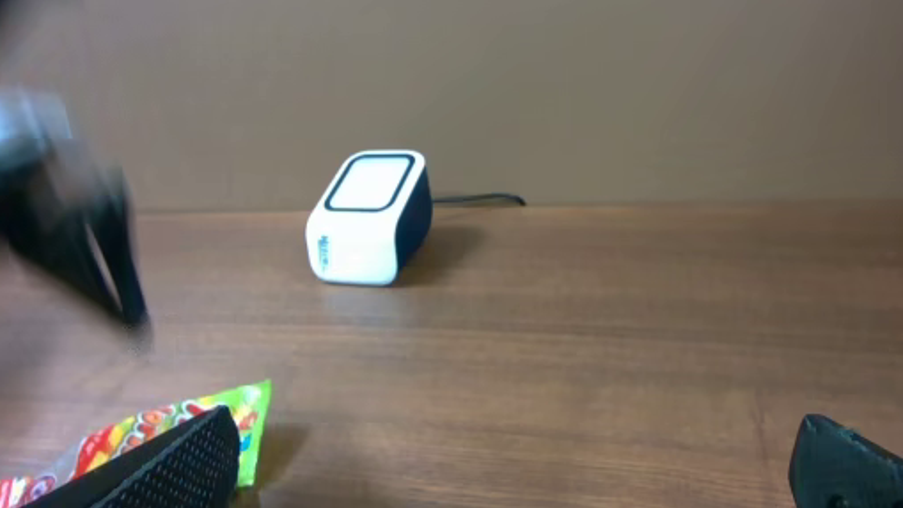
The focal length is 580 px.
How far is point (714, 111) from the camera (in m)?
0.571
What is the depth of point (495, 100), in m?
0.605
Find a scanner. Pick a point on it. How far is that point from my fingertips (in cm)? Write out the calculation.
Where the fingertips would meet: at (513, 440), depth: about 9.5 cm
Scanner: at (371, 219), depth: about 50.6 cm
Forward = object depth - fingertip depth = 50.6 - 9.5 = 41.1 cm
Right of the fingertips: about -12.5 cm
Down from the fingertips: about -4.3 cm
Distance = sqrt(forward^2 + right^2 + down^2) = sqrt(41.1^2 + (-12.5)^2 + (-4.3)^2) = 43.2 cm
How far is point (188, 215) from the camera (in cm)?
73.3
